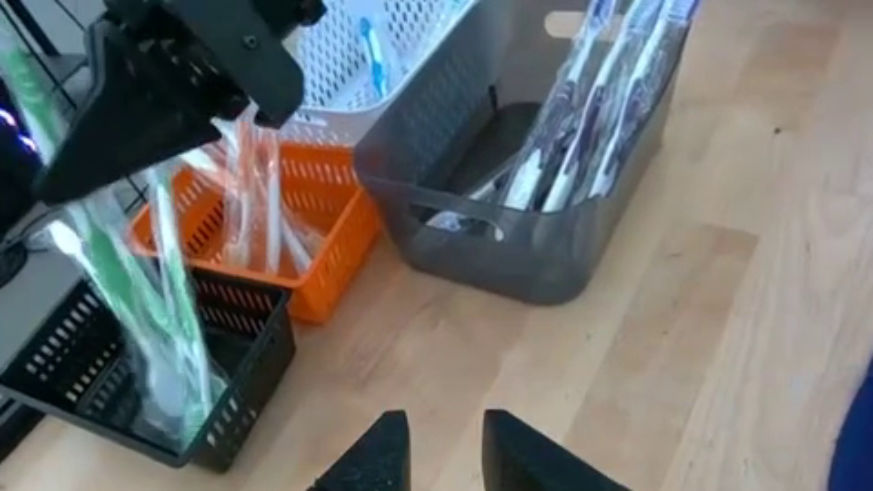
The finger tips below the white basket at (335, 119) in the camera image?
yes
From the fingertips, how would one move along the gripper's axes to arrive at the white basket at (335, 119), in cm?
left by 4.2 cm; up by 5.3 cm; forward by 28.1 cm
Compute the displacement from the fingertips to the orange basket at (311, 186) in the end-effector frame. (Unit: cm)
left by 6.3 cm; up by 0.8 cm; forward by 32.2 cm
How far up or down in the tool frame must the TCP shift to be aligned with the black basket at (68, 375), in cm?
down by 10.0 cm
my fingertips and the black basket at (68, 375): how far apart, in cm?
about 33.6 cm
